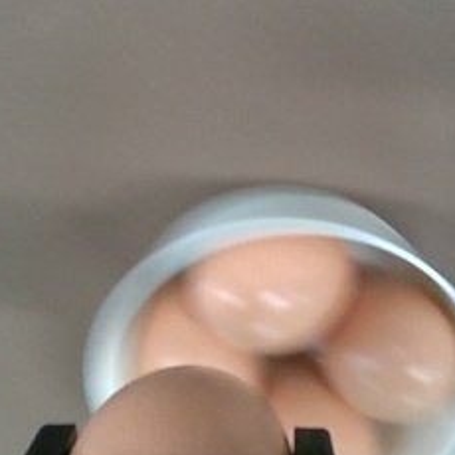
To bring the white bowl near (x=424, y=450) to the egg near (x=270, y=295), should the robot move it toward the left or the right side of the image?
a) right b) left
b
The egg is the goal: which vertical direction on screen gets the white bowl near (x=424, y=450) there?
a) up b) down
a
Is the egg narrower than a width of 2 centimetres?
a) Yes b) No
b
